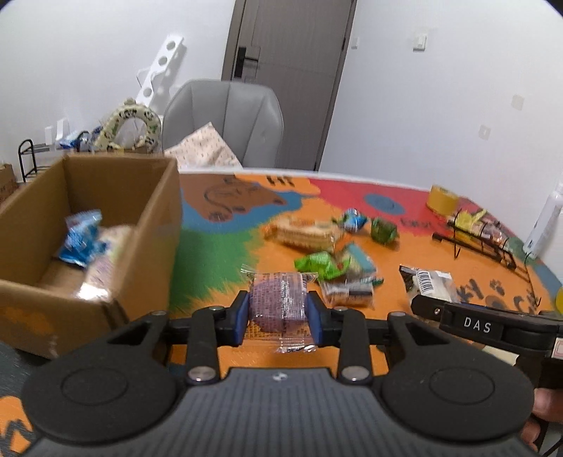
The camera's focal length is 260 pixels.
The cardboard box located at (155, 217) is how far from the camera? 181 mm
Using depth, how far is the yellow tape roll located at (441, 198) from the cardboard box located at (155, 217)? 589 mm
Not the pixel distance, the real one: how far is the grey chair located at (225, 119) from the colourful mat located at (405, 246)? 859 mm
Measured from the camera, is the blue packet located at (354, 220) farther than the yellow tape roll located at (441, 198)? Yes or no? no
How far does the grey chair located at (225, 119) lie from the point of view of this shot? 966 mm
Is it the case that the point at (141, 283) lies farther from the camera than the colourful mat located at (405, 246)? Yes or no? no
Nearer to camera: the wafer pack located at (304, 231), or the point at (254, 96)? the wafer pack located at (304, 231)
